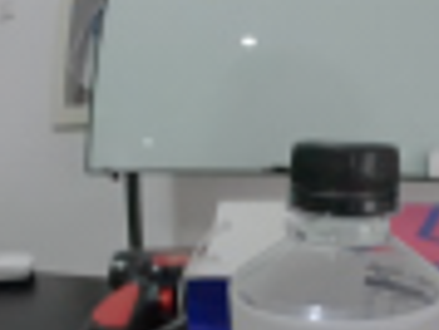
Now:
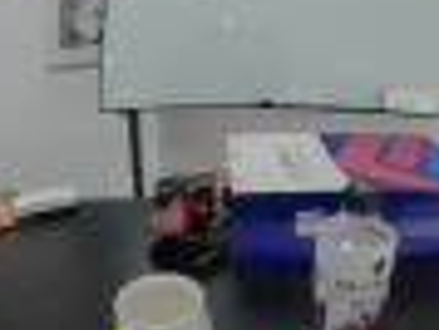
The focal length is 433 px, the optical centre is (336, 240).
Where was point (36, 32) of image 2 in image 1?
[43, 86]
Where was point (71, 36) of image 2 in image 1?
[78, 93]
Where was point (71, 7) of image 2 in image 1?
[77, 60]
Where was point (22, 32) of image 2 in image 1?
[28, 85]
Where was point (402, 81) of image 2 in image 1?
out of view
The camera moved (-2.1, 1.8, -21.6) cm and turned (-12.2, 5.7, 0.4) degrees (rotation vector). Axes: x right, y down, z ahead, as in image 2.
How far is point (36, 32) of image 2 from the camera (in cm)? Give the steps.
In image 1: (43, 86)
Lens distortion: too large to triangulate
Depth: about 108.9 cm
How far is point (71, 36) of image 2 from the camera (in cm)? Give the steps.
In image 1: (78, 93)
Lens distortion: too large to triangulate
Depth: about 112.3 cm
